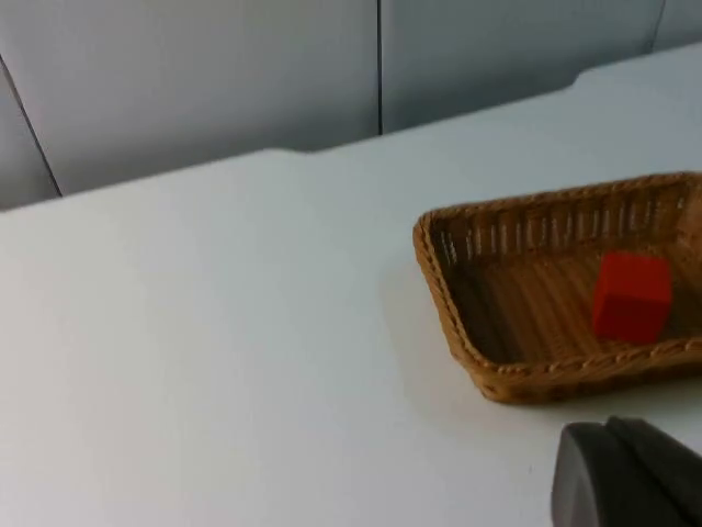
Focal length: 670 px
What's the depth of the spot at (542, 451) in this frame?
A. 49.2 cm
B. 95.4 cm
A. 49.2 cm
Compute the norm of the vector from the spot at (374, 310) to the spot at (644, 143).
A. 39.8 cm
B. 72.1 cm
A. 39.8 cm
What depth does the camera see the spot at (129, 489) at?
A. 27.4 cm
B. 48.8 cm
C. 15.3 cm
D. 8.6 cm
B. 48.8 cm
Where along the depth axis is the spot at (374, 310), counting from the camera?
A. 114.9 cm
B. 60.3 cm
B. 60.3 cm
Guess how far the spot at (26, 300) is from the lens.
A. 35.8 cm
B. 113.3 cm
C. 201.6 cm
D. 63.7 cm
D. 63.7 cm
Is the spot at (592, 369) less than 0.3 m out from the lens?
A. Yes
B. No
B. No
